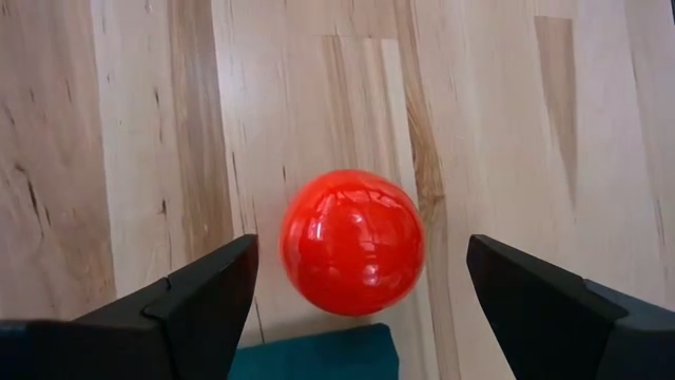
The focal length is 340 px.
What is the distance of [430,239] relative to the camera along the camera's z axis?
0.603 feet

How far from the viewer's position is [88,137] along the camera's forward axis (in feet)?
0.440

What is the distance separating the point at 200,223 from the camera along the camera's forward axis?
146mm

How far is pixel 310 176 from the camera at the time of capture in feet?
0.539

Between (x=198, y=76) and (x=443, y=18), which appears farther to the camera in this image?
(x=443, y=18)

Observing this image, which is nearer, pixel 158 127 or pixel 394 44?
pixel 158 127

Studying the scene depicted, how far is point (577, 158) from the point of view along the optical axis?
0.227 metres

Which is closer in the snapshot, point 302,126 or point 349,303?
point 349,303

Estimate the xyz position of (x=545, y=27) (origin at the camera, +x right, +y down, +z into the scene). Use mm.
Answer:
(139, -111, 227)

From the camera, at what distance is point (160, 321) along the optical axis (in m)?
0.057

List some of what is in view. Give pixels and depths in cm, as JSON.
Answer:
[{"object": "red ball", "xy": [351, 257], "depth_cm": 12.4}]

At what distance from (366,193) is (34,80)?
0.440 ft

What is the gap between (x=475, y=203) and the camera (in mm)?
196

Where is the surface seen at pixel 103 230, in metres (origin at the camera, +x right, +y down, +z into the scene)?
(-0.093, 0.015, 0.134)

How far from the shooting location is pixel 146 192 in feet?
0.458

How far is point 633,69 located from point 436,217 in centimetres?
21.2

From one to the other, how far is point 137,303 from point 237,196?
92 mm

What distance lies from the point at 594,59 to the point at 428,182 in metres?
0.170
